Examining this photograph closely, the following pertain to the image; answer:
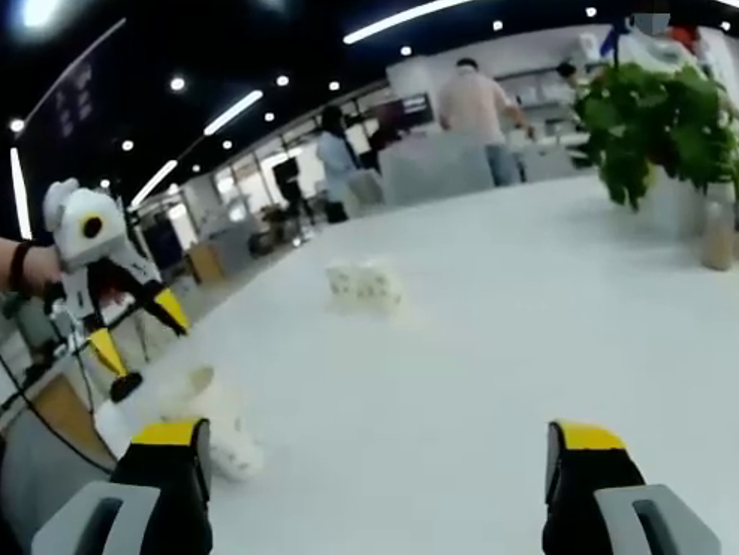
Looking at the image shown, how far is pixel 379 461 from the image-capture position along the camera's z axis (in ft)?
0.763

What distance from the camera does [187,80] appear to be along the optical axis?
2.944m

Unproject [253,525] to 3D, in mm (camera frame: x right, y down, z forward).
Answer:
(-98, 206, 192)

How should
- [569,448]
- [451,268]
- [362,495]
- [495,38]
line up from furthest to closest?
[495,38], [451,268], [362,495], [569,448]

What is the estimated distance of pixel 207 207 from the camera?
5166 millimetres

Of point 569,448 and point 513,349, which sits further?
point 513,349

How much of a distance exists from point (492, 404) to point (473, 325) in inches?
5.31

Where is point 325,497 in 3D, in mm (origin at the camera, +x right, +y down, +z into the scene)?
(-36, 177, 210)

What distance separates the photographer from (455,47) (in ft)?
13.164

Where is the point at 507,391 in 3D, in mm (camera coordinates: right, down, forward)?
(125, 102, 254)

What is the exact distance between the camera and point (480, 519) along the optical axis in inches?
6.06

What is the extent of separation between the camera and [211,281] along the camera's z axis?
4924mm

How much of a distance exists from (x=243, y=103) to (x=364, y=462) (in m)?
4.986

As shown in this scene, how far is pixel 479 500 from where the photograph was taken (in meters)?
0.169

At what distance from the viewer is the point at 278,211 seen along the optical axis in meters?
5.133

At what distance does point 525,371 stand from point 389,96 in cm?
563.8

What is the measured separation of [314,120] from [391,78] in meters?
1.532

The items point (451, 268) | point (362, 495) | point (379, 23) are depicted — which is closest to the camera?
point (362, 495)

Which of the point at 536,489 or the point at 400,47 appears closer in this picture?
the point at 536,489

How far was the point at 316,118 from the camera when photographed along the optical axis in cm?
510.0

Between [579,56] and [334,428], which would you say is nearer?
[334,428]

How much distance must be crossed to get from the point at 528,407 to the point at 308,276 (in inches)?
25.91

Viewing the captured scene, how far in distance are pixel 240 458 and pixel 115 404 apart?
480mm
